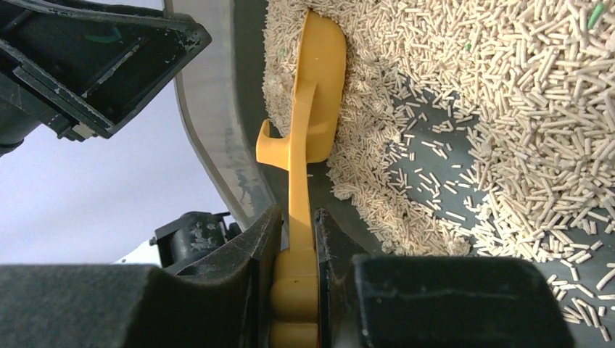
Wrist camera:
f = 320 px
Tell me which of point column 516, row 101 and point column 38, row 36 sits nearer to the lens.

point column 516, row 101

Farther one, point column 594, row 220 or point column 501, row 164?

point column 501, row 164

If I'm looking through this camera, how far away is point column 560, row 89? I need it in cm. Leave out the unit.

10.7

Order point column 103, row 237 and point column 357, row 65 by distance to the camera: which is closest?

point column 357, row 65

Between point column 38, row 36 and point column 594, row 220, what's the distance? I need it in cm. Leave out the unit.

25.6

